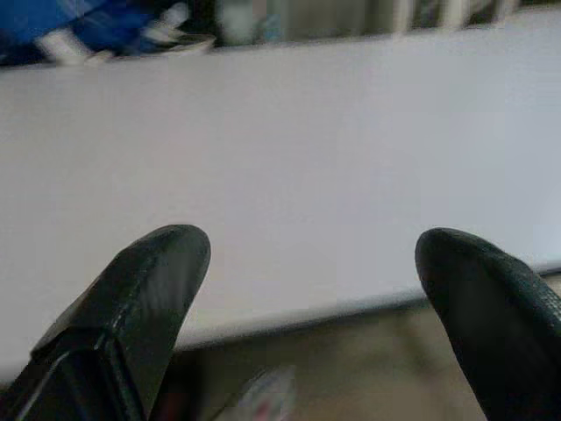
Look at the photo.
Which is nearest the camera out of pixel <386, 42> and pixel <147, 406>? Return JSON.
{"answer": "pixel <147, 406>"}
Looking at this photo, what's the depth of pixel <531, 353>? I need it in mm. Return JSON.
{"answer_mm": 61}
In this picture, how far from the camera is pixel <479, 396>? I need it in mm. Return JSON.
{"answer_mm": 76}
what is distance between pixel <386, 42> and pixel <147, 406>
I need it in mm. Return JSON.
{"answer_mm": 917}
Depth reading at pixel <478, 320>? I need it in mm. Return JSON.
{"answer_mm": 76}
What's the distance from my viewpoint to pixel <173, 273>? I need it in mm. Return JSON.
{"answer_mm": 82}
